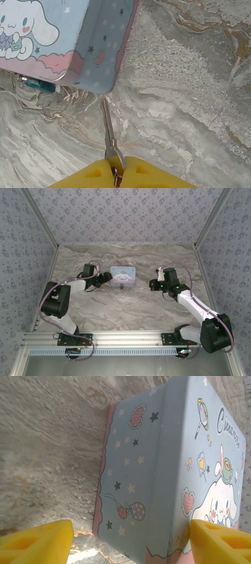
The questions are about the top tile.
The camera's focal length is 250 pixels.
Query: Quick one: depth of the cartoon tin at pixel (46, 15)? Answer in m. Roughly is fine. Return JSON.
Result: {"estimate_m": 0.20}
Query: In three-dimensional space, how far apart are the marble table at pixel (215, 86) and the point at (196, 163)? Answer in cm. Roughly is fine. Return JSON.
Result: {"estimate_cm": 6}
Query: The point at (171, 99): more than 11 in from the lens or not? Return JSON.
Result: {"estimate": false}
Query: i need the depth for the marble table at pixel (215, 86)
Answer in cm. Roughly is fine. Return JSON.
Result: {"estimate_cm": 21}
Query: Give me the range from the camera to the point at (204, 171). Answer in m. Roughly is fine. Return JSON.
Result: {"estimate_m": 0.20}
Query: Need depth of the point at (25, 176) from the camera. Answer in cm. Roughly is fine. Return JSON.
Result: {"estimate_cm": 28}
